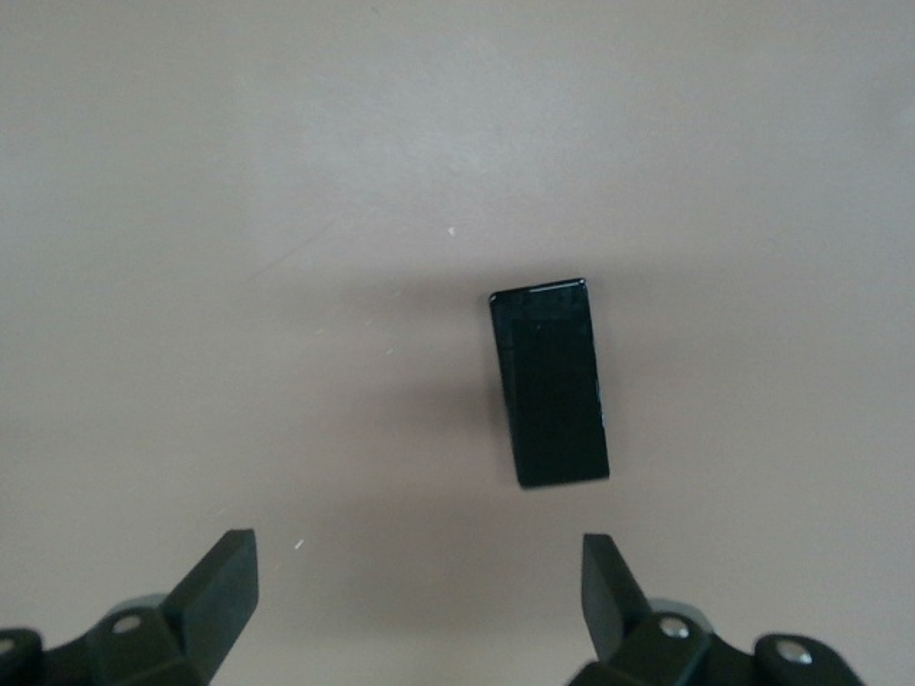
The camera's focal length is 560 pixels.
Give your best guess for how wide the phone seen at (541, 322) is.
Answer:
~7.0 centimeters
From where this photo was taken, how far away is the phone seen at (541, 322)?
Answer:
~40.1 centimeters
